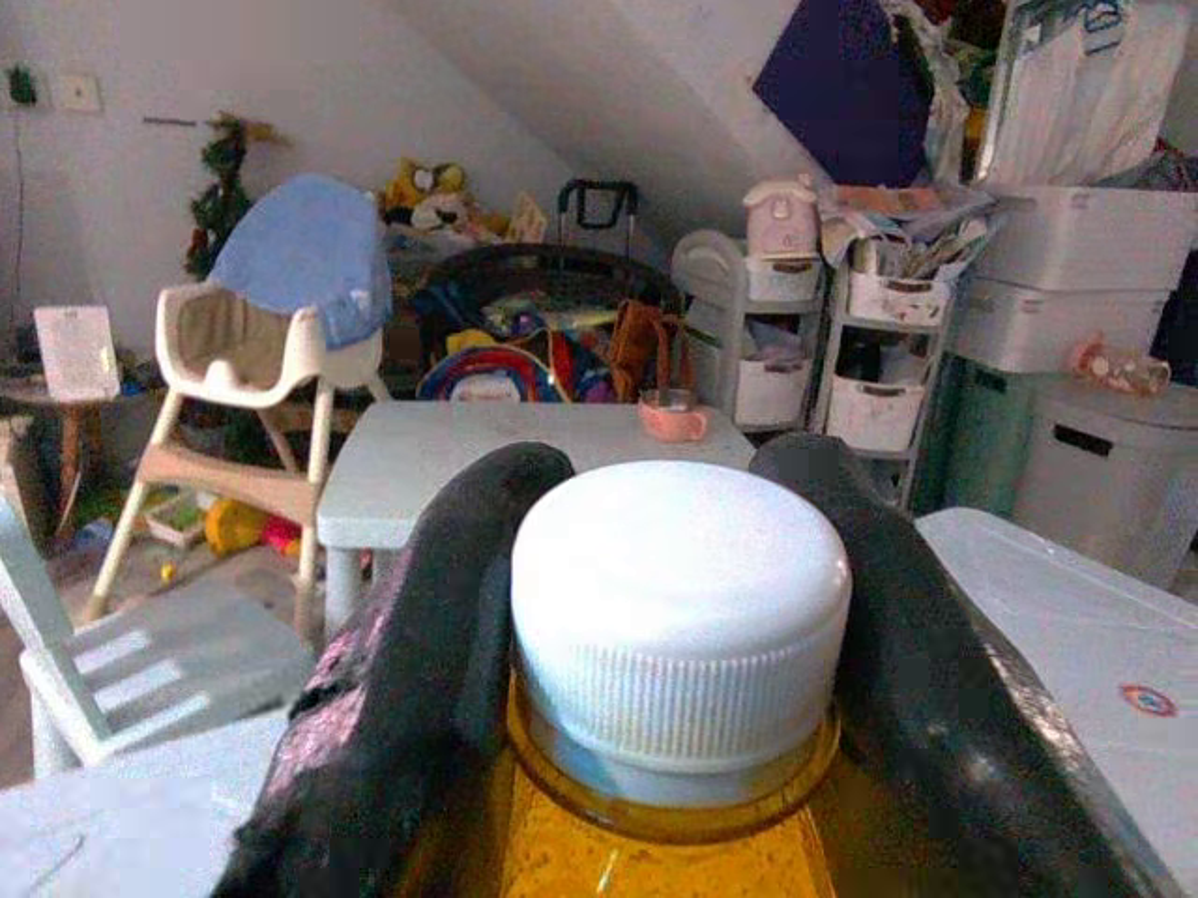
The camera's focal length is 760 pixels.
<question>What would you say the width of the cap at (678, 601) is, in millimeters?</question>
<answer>I'd estimate 27 millimeters.</answer>
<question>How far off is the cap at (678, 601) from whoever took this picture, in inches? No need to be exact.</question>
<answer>I'd say 2 inches.</answer>
